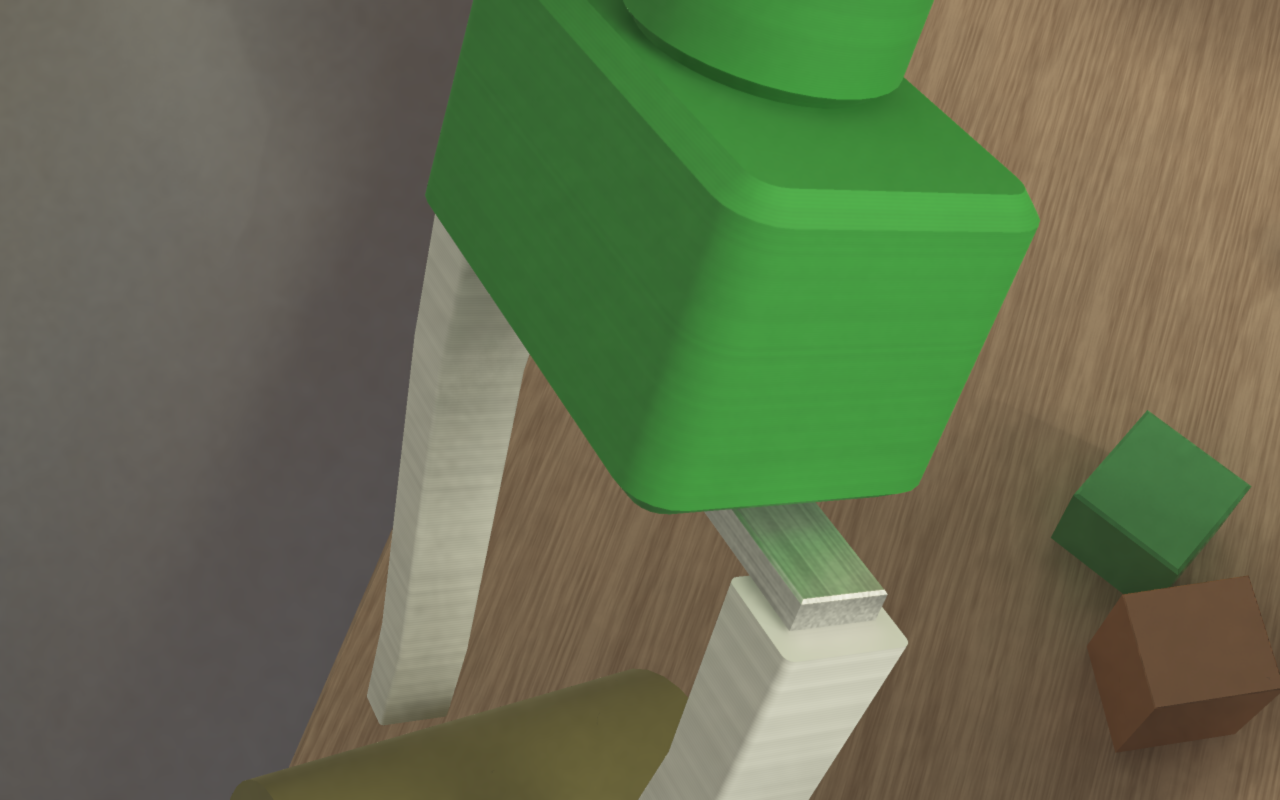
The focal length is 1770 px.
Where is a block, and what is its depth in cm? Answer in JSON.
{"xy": [1148, 508], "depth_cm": 62.6}
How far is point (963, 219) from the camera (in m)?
0.237
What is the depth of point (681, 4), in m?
0.241
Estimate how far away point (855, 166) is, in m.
0.235
